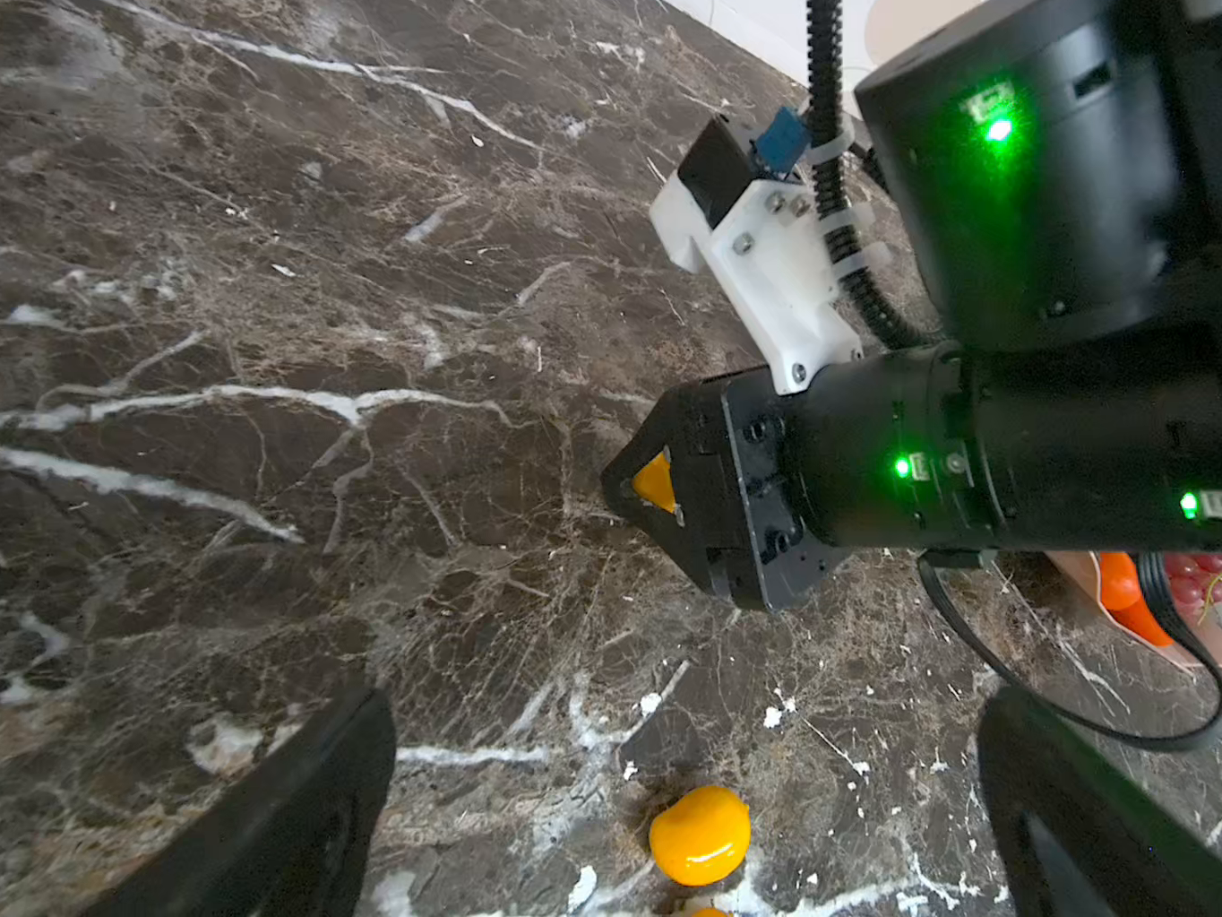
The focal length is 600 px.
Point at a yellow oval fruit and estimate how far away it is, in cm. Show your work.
Location: (701, 833)
Edges: (661, 869), (746, 805)
Size in pixels = sqrt((746 - 661)^2 + (869 - 805)^2) = 106 px
Physical size: about 3.6 cm
Depth = focal length * physical size / size in pixels = 600 * 3.6 / 106 = 20.4 cm
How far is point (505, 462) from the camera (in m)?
0.250
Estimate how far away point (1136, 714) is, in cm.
44.2
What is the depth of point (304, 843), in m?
0.074
